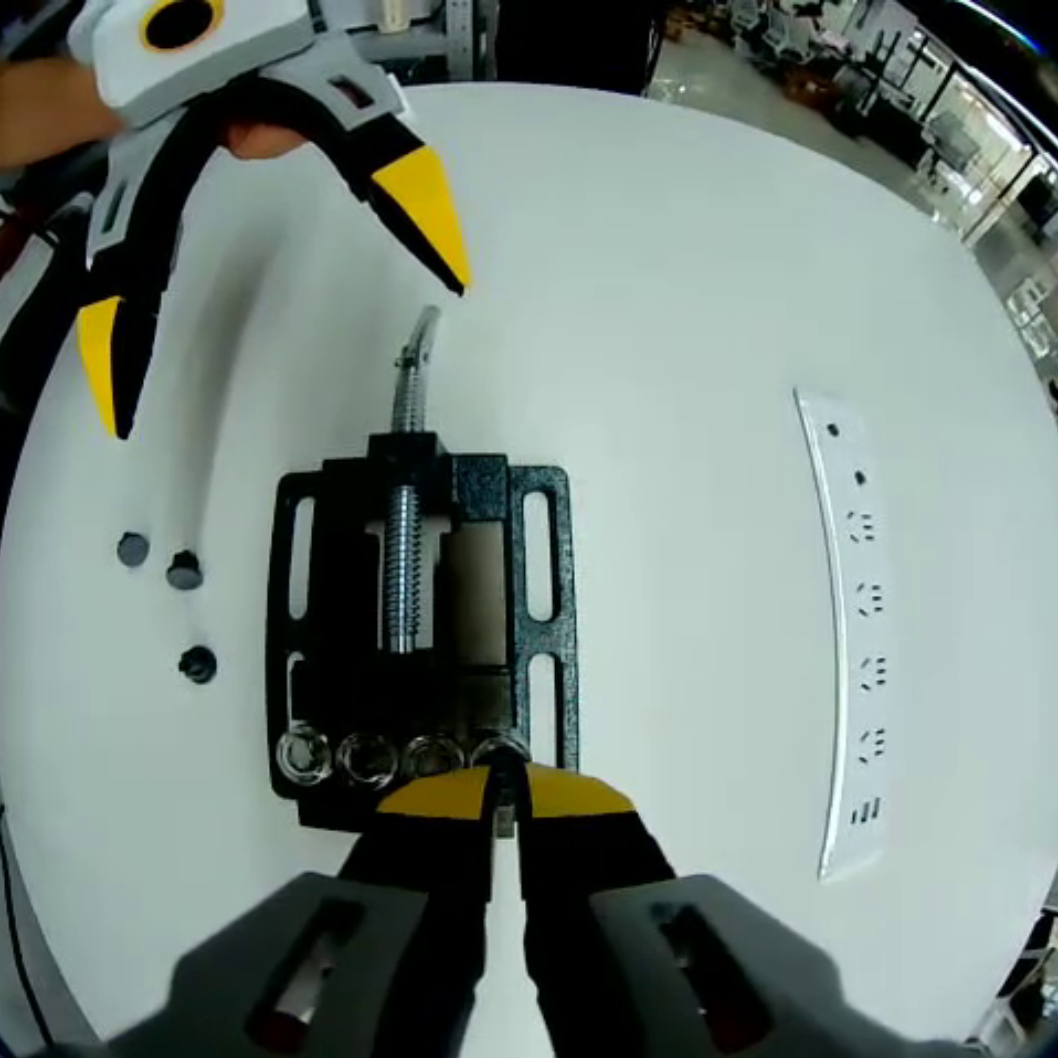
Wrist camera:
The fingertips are 2.6 inches off the table.
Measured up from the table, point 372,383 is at 0.0 inches.
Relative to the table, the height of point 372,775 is 2.0 inches.
